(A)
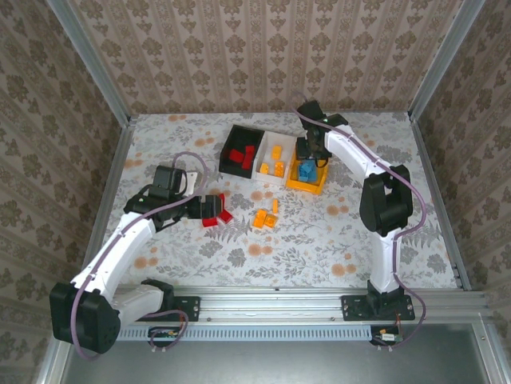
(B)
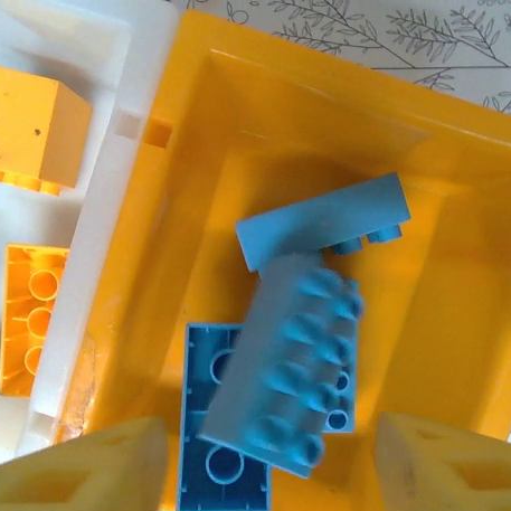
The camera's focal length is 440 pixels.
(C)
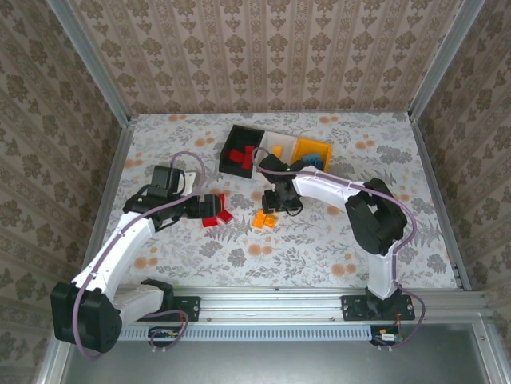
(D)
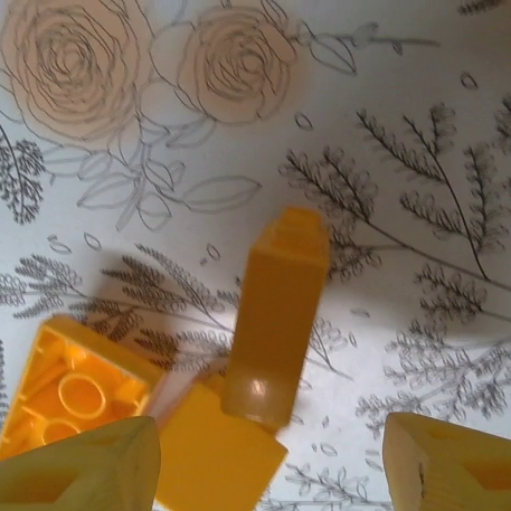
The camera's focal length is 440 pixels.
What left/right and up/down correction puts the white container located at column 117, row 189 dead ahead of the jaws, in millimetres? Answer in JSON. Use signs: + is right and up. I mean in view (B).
{"right_mm": -42, "up_mm": 40}

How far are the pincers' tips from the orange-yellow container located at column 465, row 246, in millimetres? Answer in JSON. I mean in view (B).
{"result_mm": 118}

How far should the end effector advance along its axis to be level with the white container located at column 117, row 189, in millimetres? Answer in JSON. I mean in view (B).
{"result_mm": 49}

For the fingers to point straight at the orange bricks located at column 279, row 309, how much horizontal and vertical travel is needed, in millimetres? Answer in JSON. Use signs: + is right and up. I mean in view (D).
{"right_mm": 2, "up_mm": 28}

